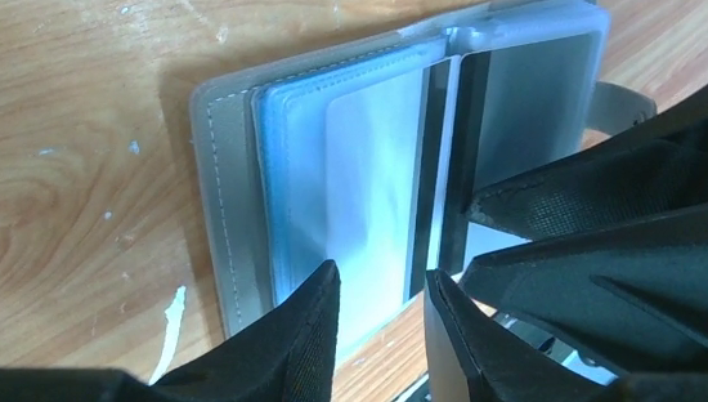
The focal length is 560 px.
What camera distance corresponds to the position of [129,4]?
0.351 feet

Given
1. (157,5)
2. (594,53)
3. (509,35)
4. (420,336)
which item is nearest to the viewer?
(157,5)

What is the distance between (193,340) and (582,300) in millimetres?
108

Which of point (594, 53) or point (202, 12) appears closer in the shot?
point (202, 12)

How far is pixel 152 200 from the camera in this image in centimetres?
12.8

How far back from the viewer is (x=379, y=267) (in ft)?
0.584

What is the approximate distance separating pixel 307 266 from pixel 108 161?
2.32 inches

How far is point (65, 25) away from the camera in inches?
4.01

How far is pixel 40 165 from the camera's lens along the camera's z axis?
110 millimetres

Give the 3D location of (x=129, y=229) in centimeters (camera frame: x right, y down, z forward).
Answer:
(-5.1, 0.7, 12.8)

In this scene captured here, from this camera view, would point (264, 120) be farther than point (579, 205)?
No

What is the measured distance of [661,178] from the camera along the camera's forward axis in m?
0.170

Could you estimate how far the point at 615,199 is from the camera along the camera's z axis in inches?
6.94

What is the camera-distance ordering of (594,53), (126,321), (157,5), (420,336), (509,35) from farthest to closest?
(420,336) → (594,53) → (509,35) → (126,321) → (157,5)

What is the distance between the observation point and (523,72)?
0.175 meters

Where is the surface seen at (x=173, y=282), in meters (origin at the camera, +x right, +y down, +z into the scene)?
(-0.045, 0.021, 0.143)

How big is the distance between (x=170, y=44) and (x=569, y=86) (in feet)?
0.453

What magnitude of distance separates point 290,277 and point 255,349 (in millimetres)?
66

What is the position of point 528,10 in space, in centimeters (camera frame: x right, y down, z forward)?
(5.6, -6.1, 17.6)

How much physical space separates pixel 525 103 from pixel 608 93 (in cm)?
6.3

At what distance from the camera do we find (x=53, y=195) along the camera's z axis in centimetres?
11.4

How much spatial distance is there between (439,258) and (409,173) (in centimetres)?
4.5
